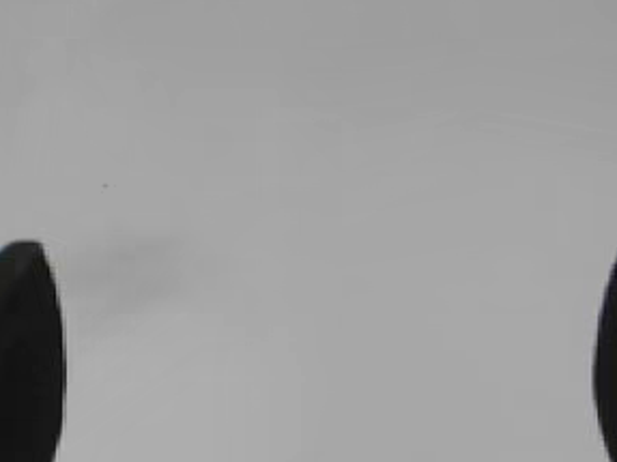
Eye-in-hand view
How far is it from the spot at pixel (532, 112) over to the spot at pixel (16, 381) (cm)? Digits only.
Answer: 32.6
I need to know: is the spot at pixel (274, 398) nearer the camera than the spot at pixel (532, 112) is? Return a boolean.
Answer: true
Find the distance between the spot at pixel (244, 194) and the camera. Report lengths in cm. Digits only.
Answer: 39.1
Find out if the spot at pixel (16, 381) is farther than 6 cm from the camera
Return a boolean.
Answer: true
